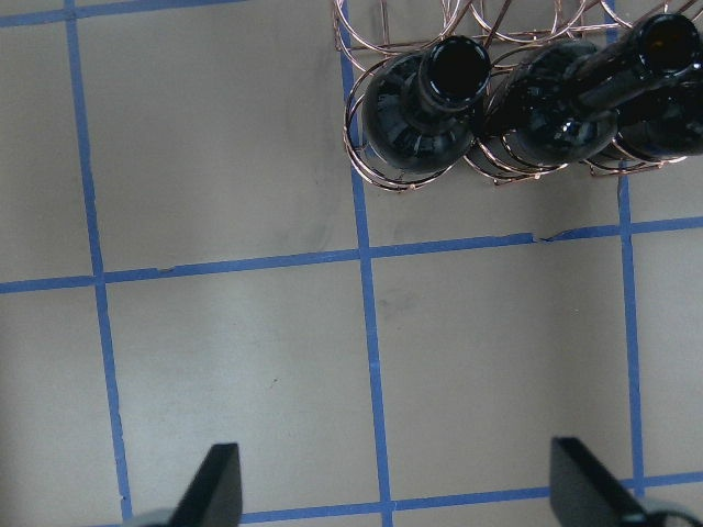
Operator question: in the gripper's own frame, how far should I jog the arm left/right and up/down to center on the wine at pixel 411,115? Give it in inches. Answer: 0.7 in to the right; 4.9 in up
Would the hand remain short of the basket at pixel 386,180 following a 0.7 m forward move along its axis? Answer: no
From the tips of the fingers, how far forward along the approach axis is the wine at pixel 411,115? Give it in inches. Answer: approximately 4.4 in
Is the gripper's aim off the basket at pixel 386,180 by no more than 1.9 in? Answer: no
